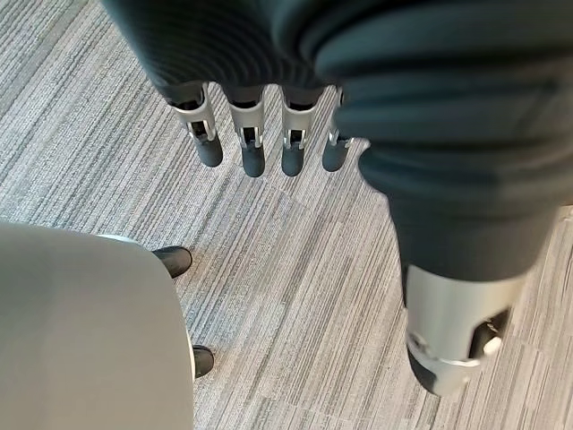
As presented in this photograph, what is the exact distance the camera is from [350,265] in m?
0.738

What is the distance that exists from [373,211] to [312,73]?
0.730 m

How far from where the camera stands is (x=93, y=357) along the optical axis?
0.338 feet

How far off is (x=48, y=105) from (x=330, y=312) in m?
0.744

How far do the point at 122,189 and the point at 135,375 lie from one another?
0.560 meters

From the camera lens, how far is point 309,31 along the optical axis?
2.29 inches

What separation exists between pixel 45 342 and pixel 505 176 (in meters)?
0.143

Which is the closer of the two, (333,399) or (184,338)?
(184,338)

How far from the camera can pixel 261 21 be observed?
65 millimetres

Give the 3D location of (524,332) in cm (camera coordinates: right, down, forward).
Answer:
(79.9, 35.1, 96.9)

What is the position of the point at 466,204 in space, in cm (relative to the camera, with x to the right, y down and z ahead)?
(4.1, -0.6, 6.6)

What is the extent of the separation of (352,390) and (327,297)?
0.821 ft

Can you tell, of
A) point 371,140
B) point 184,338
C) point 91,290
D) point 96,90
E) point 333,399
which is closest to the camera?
point 371,140

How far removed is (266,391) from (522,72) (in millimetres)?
723

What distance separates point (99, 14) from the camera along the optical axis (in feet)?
1.884

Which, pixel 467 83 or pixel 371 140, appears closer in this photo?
pixel 467 83

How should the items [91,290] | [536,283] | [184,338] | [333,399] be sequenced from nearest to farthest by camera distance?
[91,290]
[184,338]
[333,399]
[536,283]

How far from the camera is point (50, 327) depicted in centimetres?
9.9

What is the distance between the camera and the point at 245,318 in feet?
2.074

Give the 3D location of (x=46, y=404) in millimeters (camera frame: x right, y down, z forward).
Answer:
(-80, 56, 90)

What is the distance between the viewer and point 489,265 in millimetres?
75

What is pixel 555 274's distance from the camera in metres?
1.030

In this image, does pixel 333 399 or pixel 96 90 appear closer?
pixel 96 90
